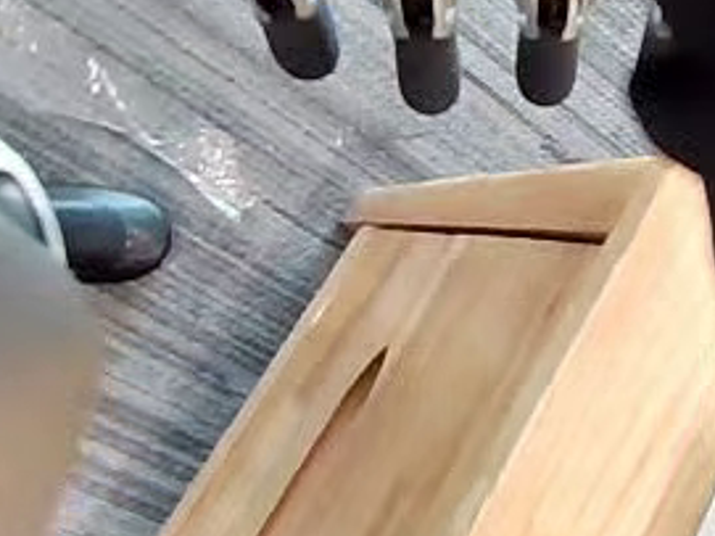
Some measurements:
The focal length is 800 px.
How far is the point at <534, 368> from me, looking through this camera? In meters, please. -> 0.231 meters from the camera.
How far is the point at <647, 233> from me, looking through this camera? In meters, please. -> 0.213 meters from the camera.
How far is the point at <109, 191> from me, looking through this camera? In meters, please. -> 0.556 meters from the camera.
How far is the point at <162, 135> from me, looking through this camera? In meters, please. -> 0.566 meters from the camera.
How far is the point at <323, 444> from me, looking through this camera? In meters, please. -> 0.384 meters from the camera.
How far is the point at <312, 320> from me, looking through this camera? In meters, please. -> 0.534 meters from the camera.
